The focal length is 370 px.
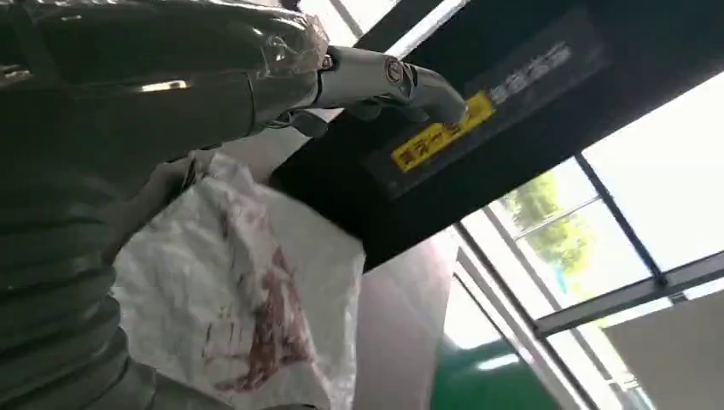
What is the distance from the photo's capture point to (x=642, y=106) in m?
0.222

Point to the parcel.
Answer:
(257,283)

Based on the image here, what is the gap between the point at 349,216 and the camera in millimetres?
330
